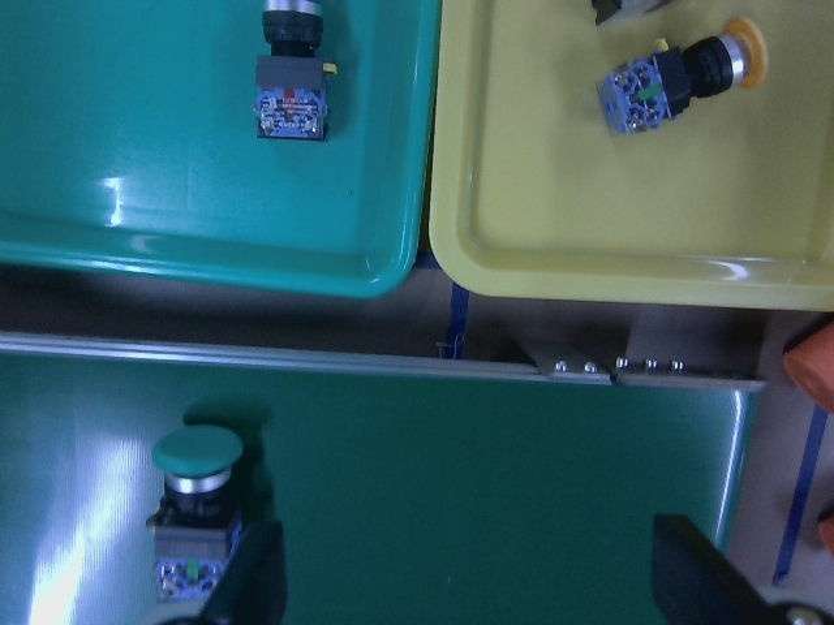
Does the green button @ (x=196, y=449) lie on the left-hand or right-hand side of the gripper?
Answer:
left
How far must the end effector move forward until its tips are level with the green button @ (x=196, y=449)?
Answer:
roughly 4.5 inches
